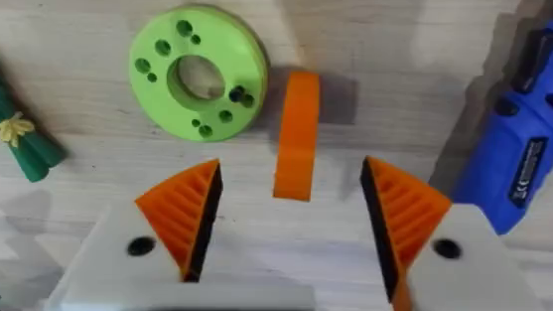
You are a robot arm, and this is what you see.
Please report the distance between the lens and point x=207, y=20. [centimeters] 21.4 cm from the camera.
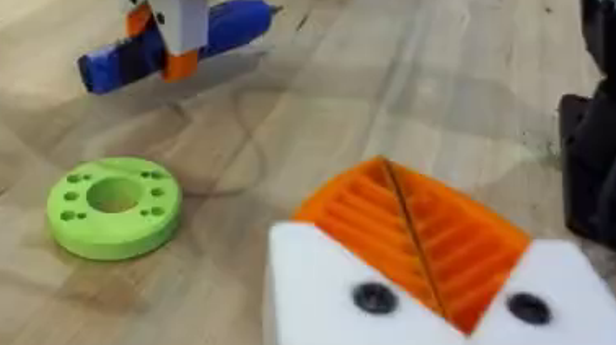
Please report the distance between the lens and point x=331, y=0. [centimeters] 75.1 cm from the camera.
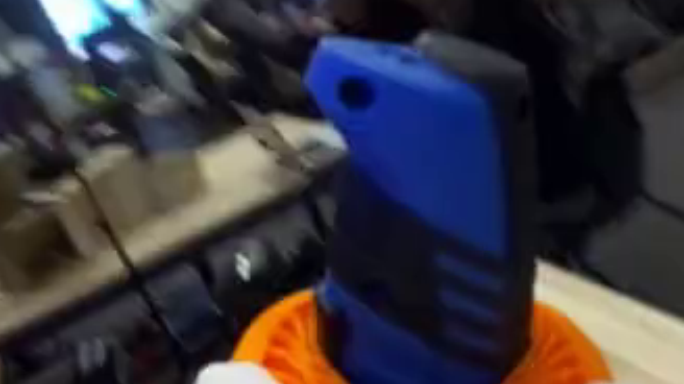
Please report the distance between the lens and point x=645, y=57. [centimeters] 472.1 cm from the camera.
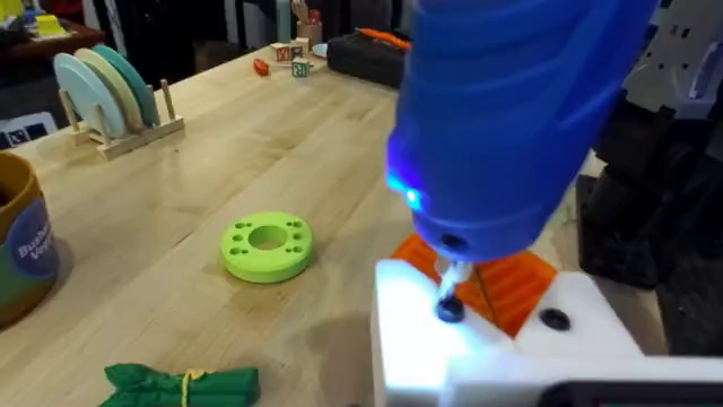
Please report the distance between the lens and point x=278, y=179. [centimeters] 52.1 cm from the camera.
